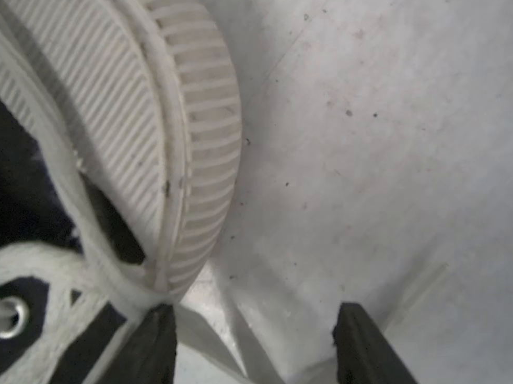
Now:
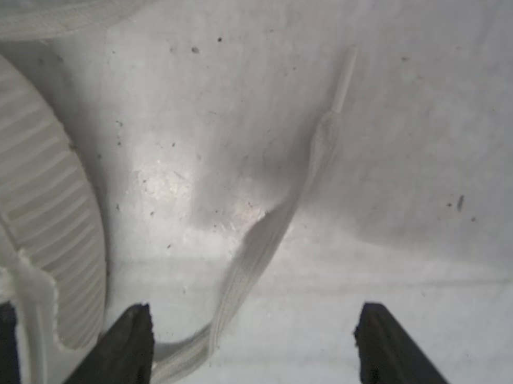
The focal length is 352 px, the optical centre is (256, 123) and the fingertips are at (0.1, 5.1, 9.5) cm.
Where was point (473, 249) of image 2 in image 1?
out of view
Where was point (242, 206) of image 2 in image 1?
[321, 271]
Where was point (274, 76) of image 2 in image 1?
[407, 167]
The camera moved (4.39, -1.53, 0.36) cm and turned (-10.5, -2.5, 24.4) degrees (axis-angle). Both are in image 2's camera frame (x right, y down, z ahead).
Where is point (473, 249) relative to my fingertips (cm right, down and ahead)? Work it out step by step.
Match in image 1: out of view, so can't triangulate
Depth by eye ≈ 11.3 cm
Right of the camera ≈ 7.0 cm
Down from the camera ≈ 3.8 cm
Offset = (right, down, depth) - fingertips = (7.0, 3.8, 11.3) - (0.1, 5.1, 9.5) = (6.9, -1.3, 1.8) cm
Would closing now pinch that exact spot? no
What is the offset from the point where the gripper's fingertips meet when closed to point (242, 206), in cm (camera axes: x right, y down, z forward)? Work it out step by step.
Match in image 1: (321, 271)
Lens distortion: small
Corrected for the turn = (321, 271) rotated by (10.5, 2.5, -24.4) degrees = (373, 162)
Disparity in x = 373 - 242 = 131 px
Pixels from centre = 373 - 256 = 117 px
Depth = (focal length × move right - pixels from centre × move ahead) / disparity = (352 × 4.39 - 117 × 0.36) / 131 = (1545.28 - 42.12) / 131 = 1503.16 / 131 = 11.5 cm
Right of the camera ≈ -0.5 cm
Down from the camera ≈ 2.5 cm
Offset = (right, down, depth) - fingertips = (-0.5, 2.5, 11.5) - (0.1, 5.1, 9.5) = (-0.6, -2.6, 2.0) cm
Would closing now pinch that exact spot? no
